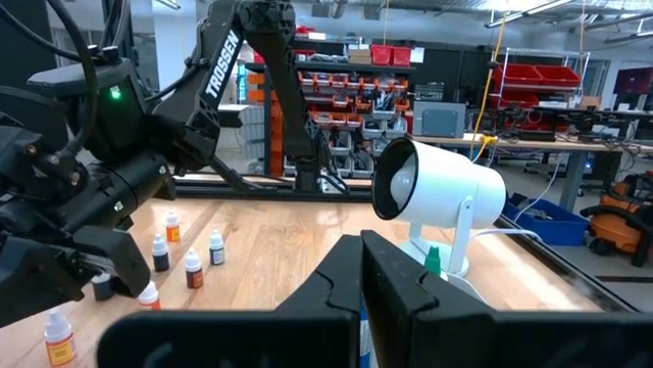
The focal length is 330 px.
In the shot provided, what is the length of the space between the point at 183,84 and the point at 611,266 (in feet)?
9.377

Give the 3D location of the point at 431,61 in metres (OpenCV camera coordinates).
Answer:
(1.383, -1.667, 4.434)

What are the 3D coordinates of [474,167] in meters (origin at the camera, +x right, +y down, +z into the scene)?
(0.191, -0.024, 0.430)

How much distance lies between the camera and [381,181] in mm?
477

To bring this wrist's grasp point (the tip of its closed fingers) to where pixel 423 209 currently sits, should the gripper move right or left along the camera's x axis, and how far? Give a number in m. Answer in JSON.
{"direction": "right", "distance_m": 0.104}

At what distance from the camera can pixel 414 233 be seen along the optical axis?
0.529m

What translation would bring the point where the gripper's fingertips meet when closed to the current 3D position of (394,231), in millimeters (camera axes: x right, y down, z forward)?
(109, 64, 489)

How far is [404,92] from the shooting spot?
88.03 inches

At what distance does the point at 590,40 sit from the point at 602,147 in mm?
3156

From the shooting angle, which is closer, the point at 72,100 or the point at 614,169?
the point at 72,100

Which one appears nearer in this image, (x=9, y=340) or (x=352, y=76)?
(x=9, y=340)

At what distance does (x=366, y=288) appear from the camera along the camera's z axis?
89 mm

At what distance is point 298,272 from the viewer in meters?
0.453

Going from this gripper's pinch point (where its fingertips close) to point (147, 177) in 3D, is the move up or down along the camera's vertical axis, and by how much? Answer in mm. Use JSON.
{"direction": "up", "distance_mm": 27}

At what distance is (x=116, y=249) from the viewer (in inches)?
8.71

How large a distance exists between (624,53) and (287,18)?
5790 mm

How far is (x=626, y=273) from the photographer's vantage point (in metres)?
2.136

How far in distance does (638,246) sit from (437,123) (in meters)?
1.603

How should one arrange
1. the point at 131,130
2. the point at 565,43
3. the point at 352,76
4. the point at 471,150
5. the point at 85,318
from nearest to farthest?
the point at 131,130 → the point at 85,318 → the point at 471,150 → the point at 352,76 → the point at 565,43

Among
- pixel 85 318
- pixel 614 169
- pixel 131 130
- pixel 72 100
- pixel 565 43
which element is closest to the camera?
pixel 72 100

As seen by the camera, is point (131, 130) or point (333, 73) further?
point (333, 73)

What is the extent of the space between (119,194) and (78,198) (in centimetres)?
3.4

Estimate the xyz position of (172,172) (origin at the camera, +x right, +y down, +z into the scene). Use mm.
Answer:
(-175, -15, 371)

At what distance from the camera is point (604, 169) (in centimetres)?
336.4

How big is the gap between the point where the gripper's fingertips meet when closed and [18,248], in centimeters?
23.8

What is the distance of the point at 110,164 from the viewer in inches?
11.72

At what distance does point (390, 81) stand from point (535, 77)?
7.952ft
